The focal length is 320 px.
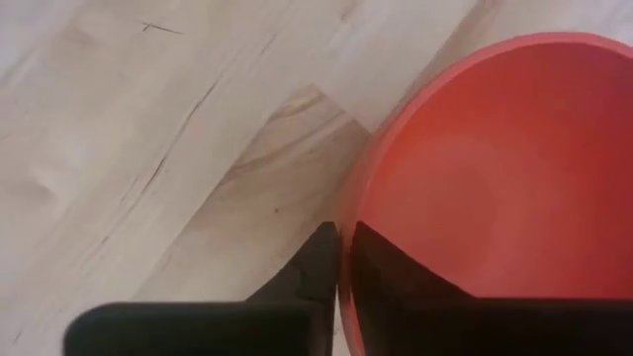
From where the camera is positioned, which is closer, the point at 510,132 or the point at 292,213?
the point at 510,132

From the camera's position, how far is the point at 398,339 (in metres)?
0.063

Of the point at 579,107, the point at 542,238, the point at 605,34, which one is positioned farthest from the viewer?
the point at 605,34

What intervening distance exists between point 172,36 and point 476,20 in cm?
15.1

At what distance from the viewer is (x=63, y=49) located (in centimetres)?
13.4

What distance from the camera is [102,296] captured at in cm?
14.7

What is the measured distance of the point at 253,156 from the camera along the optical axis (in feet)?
0.501

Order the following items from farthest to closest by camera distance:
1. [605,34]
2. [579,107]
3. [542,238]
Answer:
[605,34], [542,238], [579,107]

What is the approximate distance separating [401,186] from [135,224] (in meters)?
0.120

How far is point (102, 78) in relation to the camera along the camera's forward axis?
0.453ft

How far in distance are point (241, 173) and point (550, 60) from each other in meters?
0.129

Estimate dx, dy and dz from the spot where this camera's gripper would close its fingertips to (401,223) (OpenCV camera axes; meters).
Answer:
(0.027, 0.000, 0.027)

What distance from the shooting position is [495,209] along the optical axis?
14.4 cm

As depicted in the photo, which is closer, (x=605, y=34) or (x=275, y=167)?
(x=275, y=167)

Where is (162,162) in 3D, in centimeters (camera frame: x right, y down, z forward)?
(-6.9, -0.8, 14.6)

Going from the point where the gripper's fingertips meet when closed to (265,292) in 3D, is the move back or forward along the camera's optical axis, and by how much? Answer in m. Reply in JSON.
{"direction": "back", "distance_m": 0.048}

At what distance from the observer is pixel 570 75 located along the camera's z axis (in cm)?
11.4

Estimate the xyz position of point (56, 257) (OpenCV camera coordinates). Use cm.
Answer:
(-11.4, 3.5, 14.2)

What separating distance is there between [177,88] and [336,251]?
0.108 meters

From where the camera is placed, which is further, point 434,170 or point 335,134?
point 335,134

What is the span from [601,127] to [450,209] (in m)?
0.066

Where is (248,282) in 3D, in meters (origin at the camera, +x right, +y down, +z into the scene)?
(-0.032, 0.051, 0.159)

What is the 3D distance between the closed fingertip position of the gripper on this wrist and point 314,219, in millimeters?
53

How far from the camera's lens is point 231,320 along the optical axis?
35 mm

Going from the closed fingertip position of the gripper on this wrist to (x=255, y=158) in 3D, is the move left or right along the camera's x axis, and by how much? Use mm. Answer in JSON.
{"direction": "left", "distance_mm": 38}

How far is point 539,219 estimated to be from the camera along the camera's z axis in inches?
5.68
